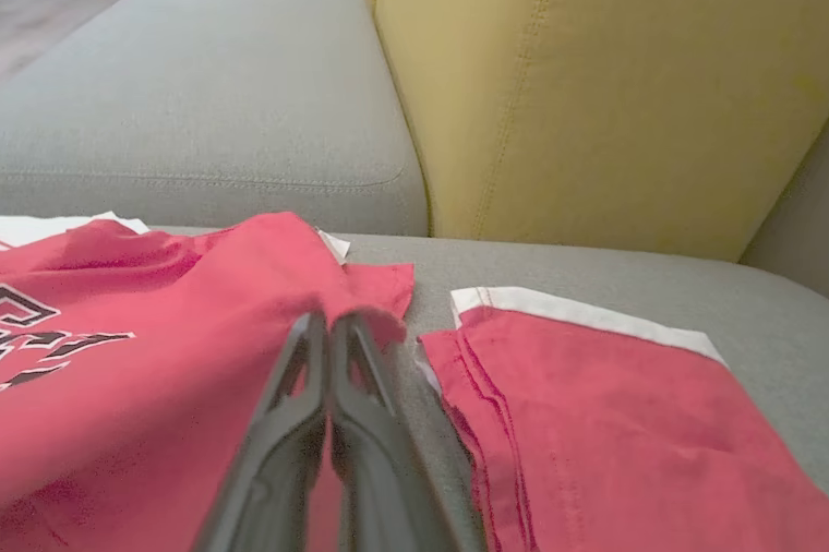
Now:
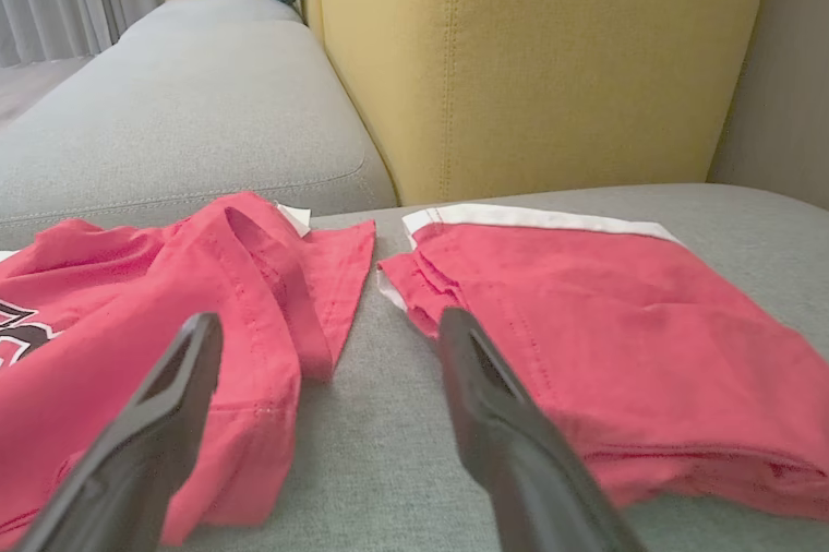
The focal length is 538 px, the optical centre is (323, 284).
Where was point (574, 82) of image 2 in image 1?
[638, 138]
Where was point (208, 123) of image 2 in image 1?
[249, 99]
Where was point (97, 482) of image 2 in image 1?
on the gripper
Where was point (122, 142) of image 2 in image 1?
[158, 105]
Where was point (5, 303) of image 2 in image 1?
[28, 298]
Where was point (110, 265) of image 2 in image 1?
[138, 271]
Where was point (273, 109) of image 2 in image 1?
[317, 93]
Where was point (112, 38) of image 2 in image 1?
out of view
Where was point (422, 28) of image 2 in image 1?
[493, 52]
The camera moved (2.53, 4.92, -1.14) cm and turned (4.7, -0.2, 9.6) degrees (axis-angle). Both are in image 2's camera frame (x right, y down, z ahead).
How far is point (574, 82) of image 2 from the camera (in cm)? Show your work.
Same point in image 1: (638, 138)
Lens distortion: small
Without the rotation = (638, 138) rotated by (-4.7, 0.2, -9.6) degrees = (609, 135)
Parallax in y = 135 - 82 = 53 px
Pixels from centre = 135 - 284 = -149 px
Depth = (focal length * move down - pixels from centre * move ahead) / parallax = (538 * 4.92 - (-149) * (-1.14)) / 53 = (2646.96 - 169.86) / 53 = 2477.1 / 53 = 46.7 cm
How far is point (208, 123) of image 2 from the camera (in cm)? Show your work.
Same point in image 1: (249, 99)
Lens distortion: small
Without the rotation = (249, 99) rotated by (-4.7, 0.2, -9.6) degrees = (227, 161)
Parallax in y = 161 - 123 = 38 px
Pixels from centre = 161 - 284 = -123 px
Depth = (focal length * move down - pixels from centre * move ahead) / parallax = (538 * 4.92 - (-123) * (-1.14)) / 38 = (2646.96 - 140.22) / 38 = 2506.74 / 38 = 66.0 cm
